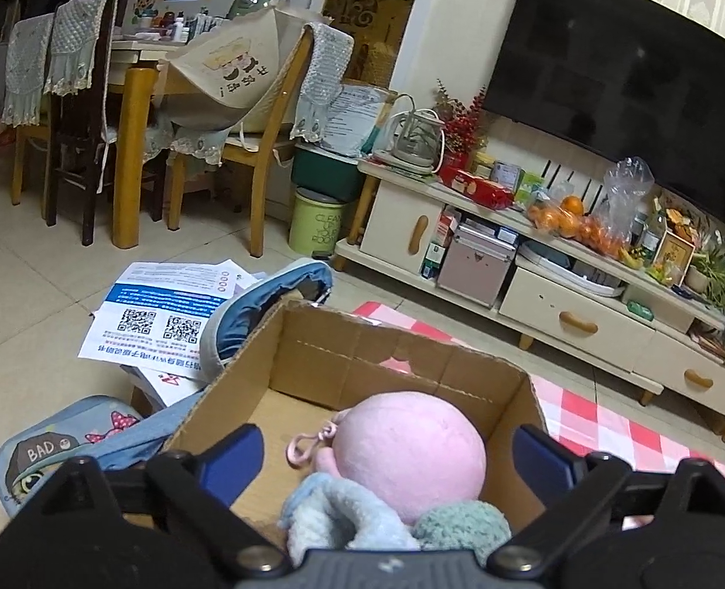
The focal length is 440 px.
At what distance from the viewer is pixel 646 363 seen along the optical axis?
1178 millimetres

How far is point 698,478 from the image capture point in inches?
2.52

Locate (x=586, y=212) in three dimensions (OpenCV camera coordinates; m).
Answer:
(0.769, -0.297, 1.357)

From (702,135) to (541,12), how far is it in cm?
67.6

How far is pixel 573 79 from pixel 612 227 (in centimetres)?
51.5

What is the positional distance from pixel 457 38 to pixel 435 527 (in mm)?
1573

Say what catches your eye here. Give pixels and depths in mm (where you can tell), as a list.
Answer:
- blue bag [269,303]
- cartoon cushion [53,451]: 400 mm
- pink round plush [409,451]: 240 mm
- TV cabinet [567,292]: 1221 mm
- cardboard box [334,362]: 337 mm
- red-and-white checked cloth [626,427]: 436 mm

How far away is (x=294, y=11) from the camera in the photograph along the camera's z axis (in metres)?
1.116

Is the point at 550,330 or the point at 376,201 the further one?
the point at 376,201

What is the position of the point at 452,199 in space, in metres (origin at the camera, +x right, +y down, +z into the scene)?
(0.269, -0.289, 1.278)

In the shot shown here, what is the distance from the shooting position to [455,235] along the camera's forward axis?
130.4 cm

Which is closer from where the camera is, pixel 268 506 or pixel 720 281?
pixel 268 506

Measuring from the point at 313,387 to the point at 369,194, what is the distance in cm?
114.7

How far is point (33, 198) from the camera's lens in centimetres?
148.6

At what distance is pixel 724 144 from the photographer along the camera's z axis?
3.359ft

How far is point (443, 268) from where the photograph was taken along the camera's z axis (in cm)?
135.5

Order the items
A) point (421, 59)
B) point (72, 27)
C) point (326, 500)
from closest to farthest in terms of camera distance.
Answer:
point (326, 500), point (72, 27), point (421, 59)

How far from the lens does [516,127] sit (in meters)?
1.381
